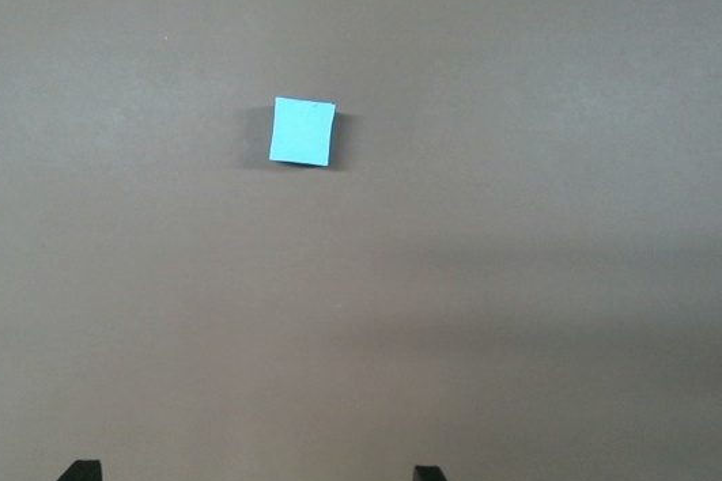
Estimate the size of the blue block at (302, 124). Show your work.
Actual size ≈ 5.8 cm
Opposite edges: (298, 162), (305, 101)
Size in the image = √((305 - 298)² + (162 - 101)²) = 61 px
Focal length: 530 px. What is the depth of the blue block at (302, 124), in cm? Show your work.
Depth = focal length · actual size / size in the image = 530 · 5.8 / 61 = 50.4 cm
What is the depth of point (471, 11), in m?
0.54
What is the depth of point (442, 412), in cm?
64.4
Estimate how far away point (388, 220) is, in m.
0.59
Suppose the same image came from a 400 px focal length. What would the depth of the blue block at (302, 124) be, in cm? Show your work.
Depth = focal length · actual size / size in the image = 400 · 5.8 / 61 = 38.0 cm
